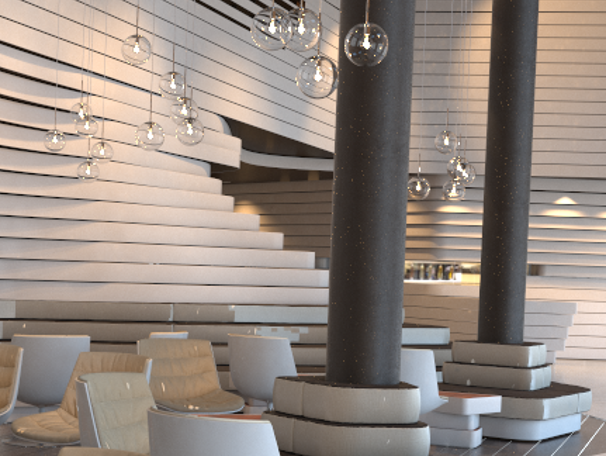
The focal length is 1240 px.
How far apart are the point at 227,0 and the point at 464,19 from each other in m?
5.67

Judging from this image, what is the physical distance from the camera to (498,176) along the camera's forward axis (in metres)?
10.4

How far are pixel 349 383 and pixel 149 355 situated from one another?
2.44 m

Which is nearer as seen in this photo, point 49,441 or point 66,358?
point 49,441

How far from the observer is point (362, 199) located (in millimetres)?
6152

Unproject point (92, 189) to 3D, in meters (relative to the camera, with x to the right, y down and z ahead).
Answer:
(-1.85, -0.34, 10.82)

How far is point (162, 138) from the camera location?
23.6 ft

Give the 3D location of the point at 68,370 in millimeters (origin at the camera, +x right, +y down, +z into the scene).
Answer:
(-1587, 964, 8255)

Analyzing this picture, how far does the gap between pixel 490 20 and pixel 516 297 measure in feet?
28.9

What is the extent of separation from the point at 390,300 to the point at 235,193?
1606cm

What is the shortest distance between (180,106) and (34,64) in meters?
3.00

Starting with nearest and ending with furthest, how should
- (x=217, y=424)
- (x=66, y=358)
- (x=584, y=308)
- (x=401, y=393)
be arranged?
(x=217, y=424)
(x=401, y=393)
(x=66, y=358)
(x=584, y=308)

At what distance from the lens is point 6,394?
6903 mm

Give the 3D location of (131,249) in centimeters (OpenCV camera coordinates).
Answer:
(-155, 20, 1111)

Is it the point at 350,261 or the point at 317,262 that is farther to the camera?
the point at 317,262

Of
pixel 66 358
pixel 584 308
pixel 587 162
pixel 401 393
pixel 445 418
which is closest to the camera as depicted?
pixel 401 393

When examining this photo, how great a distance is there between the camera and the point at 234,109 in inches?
544

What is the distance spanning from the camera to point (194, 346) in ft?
27.6

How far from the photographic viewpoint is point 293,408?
616 cm

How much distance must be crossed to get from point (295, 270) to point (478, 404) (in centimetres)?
351

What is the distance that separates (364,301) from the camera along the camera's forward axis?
613 cm

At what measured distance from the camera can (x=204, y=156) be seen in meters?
12.9

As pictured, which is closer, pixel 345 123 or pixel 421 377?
pixel 345 123
